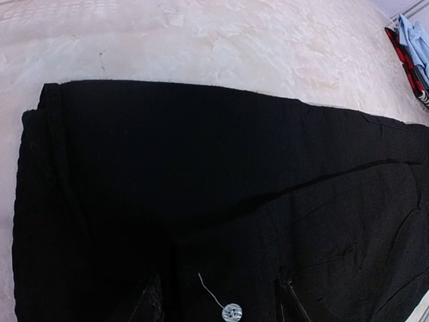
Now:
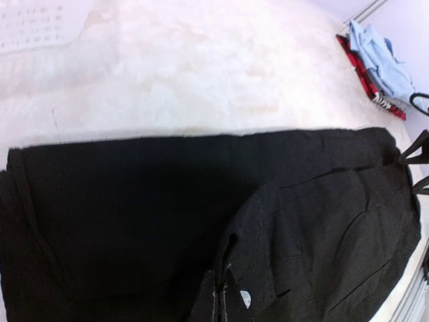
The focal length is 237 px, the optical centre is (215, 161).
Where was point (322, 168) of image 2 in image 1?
[379, 155]
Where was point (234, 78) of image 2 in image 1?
[296, 49]
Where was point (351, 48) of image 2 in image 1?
[400, 42]
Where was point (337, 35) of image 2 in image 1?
[386, 28]
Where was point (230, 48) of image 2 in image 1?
[291, 20]
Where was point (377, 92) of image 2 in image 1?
[423, 91]
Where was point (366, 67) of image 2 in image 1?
[415, 63]
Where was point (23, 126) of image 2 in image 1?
[63, 67]
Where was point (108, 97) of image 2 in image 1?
[167, 47]
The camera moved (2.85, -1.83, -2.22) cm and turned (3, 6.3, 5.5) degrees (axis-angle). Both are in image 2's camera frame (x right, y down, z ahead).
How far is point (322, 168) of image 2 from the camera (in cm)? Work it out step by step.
In image 1: (379, 155)
Lens distortion: too large to triangulate
Estimated depth ≈ 25.0 cm
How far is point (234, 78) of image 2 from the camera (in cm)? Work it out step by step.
In image 1: (296, 49)
Lens distortion: too large to triangulate
Estimated depth ≈ 25.6 cm
